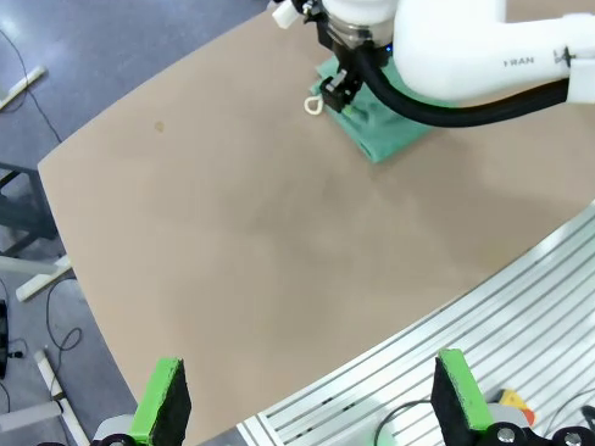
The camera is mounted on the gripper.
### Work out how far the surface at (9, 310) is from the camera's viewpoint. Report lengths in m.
1.682 metres

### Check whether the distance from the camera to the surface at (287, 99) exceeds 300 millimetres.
Yes

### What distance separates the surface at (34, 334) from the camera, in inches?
64.9 inches

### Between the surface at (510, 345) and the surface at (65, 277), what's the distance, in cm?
167.1 centimetres

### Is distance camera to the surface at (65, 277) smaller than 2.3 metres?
Yes

